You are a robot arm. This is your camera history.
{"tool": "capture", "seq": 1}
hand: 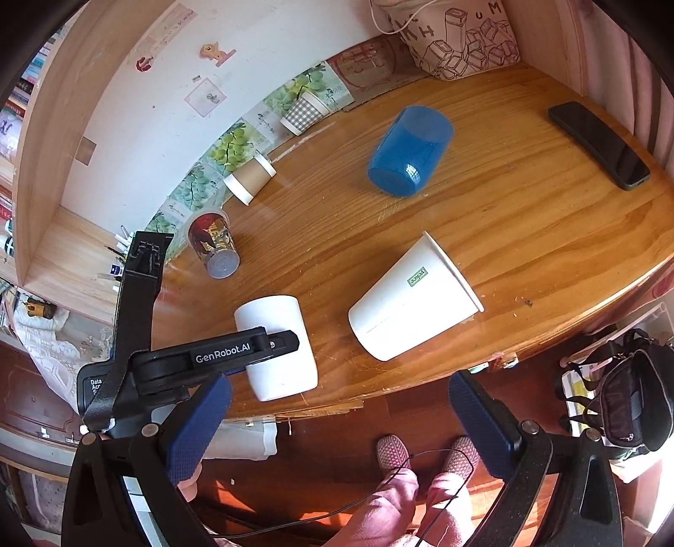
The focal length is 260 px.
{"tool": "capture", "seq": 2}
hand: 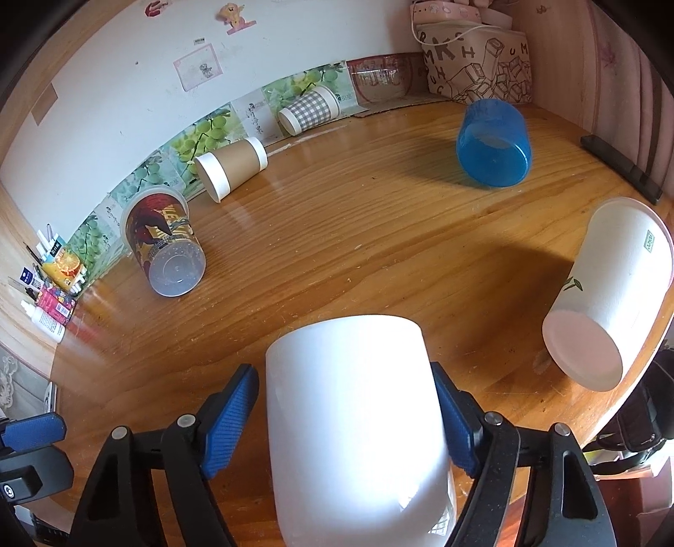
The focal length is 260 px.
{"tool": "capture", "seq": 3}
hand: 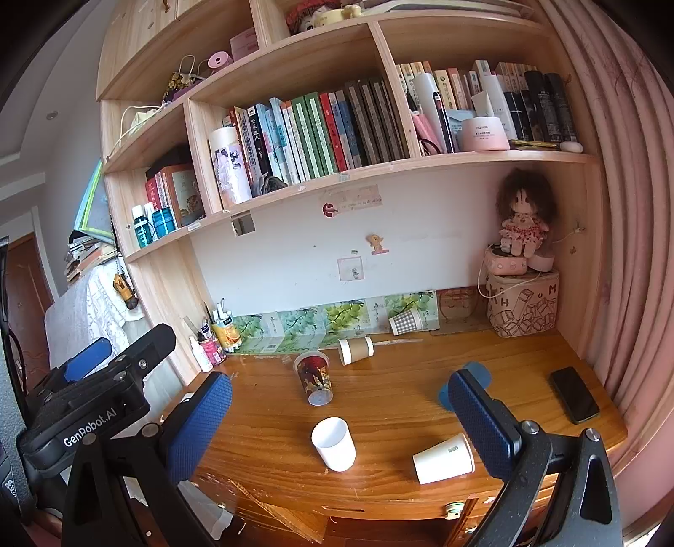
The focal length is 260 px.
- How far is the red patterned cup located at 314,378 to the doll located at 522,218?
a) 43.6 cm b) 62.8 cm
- b
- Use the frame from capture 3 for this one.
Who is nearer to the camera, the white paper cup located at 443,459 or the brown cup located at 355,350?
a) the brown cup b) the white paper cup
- b
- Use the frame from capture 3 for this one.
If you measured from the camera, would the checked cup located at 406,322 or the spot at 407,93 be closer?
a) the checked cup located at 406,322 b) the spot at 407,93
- b
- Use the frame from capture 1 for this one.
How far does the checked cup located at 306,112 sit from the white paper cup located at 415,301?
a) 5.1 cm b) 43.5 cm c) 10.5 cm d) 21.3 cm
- b
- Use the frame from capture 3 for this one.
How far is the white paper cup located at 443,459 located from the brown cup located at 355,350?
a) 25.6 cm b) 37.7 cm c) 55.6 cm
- b
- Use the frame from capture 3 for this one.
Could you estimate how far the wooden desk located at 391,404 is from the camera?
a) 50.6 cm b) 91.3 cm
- a
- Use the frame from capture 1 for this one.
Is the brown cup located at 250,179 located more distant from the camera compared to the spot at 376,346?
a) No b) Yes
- b
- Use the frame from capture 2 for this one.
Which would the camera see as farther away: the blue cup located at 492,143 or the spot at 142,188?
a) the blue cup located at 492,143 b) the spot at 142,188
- b
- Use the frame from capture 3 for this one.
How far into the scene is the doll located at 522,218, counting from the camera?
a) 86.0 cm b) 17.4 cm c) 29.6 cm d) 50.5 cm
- d
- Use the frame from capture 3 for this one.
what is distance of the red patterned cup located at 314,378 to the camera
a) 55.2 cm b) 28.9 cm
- a
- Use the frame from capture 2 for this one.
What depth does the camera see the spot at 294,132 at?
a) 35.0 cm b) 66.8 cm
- a
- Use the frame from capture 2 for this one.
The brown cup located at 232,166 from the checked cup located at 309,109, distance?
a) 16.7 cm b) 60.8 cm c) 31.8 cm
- a
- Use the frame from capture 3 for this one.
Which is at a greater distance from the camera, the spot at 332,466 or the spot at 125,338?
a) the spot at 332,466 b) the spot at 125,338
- b
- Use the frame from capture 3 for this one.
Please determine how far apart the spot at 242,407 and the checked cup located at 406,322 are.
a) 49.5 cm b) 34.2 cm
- a
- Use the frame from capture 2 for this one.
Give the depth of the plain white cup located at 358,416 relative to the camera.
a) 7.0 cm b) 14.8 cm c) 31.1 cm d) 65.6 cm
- a
